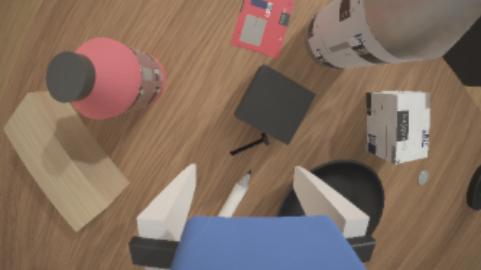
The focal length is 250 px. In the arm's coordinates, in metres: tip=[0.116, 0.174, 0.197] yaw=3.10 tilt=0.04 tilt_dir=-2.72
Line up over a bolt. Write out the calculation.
Bolt: pixel (252, 145)
Where the gripper would land: (236, 139)
Offset right in the picture ~ 0.016 m
Offset up in the picture ~ -0.003 m
Picture right, in the arm's axes = (cos(yaw), sin(yaw)) = (cos(3.10), sin(3.10)) = (-0.999, 0.042)
Picture up, in the arm's axes = (-sin(yaw), cos(yaw)) = (-0.042, -0.999)
Move = offset right * picture right + offset up * picture up = 0.016 * (-0.999, 0.042) + (-0.003) * (-0.042, -0.999) = (-0.016, 0.004) m
Target = tip + move = (0.116, 0.174) + (-0.016, 0.004) = (0.100, 0.178) m
Length of the move = sqrt((-0.016)**2 + 0.004**2) = 0.016 m
Lined up before moving (within 0.02 m)? 0.016 < 0.02, so yes
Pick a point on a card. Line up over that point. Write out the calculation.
Card: pixel (263, 16)
Where the gripper would land: (236, 139)
Offset right in the picture ~ 0.025 m
Offset up in the picture ~ 0.135 m
Picture right, in the arm's axes = (cos(yaw), sin(yaw)) = (cos(3.10), sin(3.10)) = (-0.999, 0.042)
Picture up, in the arm's axes = (-sin(yaw), cos(yaw)) = (-0.042, -0.999)
Move = offset right * picture right + offset up * picture up = 0.025 * (-0.999, 0.042) + 0.135 * (-0.042, -0.999) = (-0.031, -0.134) m
Target = tip + move = (0.116, 0.174) + (-0.031, -0.134) = (0.085, 0.040) m
Length of the move = sqrt((-0.031)**2 + (-0.134)**2) = 0.138 m
Lined up before moving (within 0.02 m)? 0.138 >= 0.02, so no
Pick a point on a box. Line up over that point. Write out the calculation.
Box: pixel (397, 124)
Where the gripper would land: (236, 139)
Offset right in the picture ~ 0.157 m
Offset up in the picture ~ 0.029 m
Picture right, in the arm's axes = (cos(yaw), sin(yaw)) = (cos(3.10), sin(3.10)) = (-0.999, 0.042)
Picture up, in the arm's axes = (-sin(yaw), cos(yaw)) = (-0.042, -0.999)
Move = offset right * picture right + offset up * picture up = 0.157 * (-0.999, 0.042) + 0.029 * (-0.042, -0.999) = (-0.158, -0.022) m
Target = tip + move = (0.116, 0.174) + (-0.158, -0.022) = (-0.042, 0.152) m
Length of the move = sqrt((-0.158)**2 + (-0.022)**2) = 0.160 m
Lined up before moving (within 0.02 m)? 0.160 >= 0.02, so no
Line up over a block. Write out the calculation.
Block: pixel (275, 104)
Where the gripper would land: (236, 139)
Offset right in the picture ~ 0.032 m
Offset up in the picture ~ 0.041 m
Picture right, in the arm's axes = (cos(yaw), sin(yaw)) = (cos(3.10), sin(3.10)) = (-0.999, 0.042)
Picture up, in the arm's axes = (-sin(yaw), cos(yaw)) = (-0.042, -0.999)
Move = offset right * picture right + offset up * picture up = 0.032 * (-0.999, 0.042) + 0.041 * (-0.042, -0.999) = (-0.034, -0.040) m
Target = tip + move = (0.116, 0.174) + (-0.034, -0.040) = (0.082, 0.134) m
Length of the move = sqrt((-0.034)**2 + (-0.040)**2) = 0.052 m
Lined up before moving (within 0.02 m)? 0.052 >= 0.02, so no
